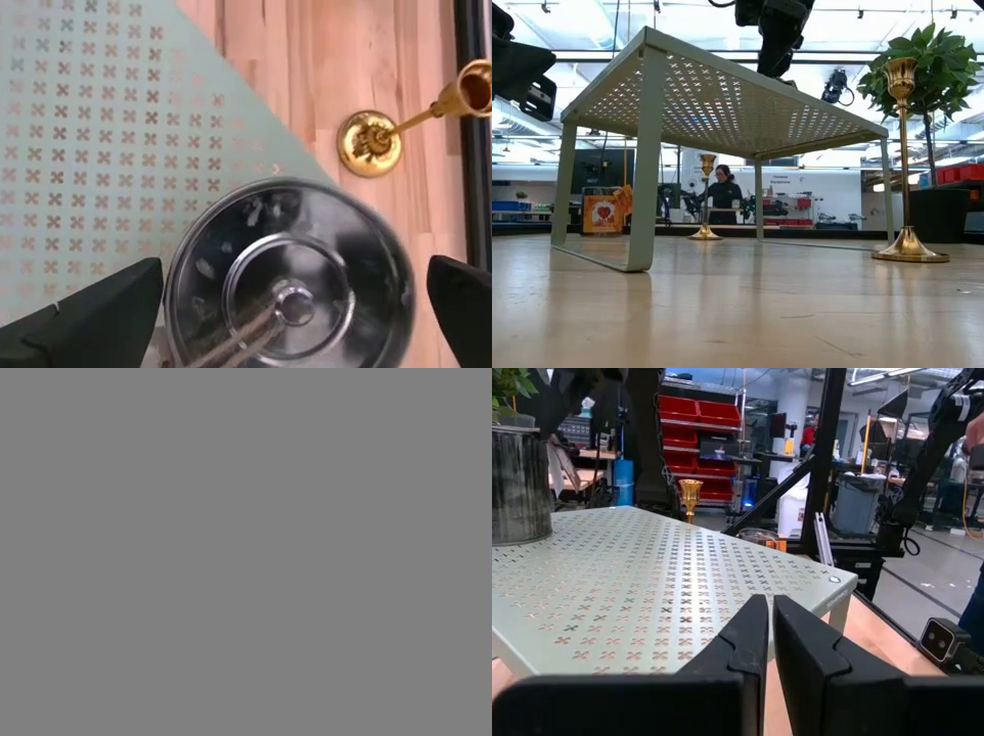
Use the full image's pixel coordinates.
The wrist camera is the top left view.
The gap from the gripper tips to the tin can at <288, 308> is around 12mm.
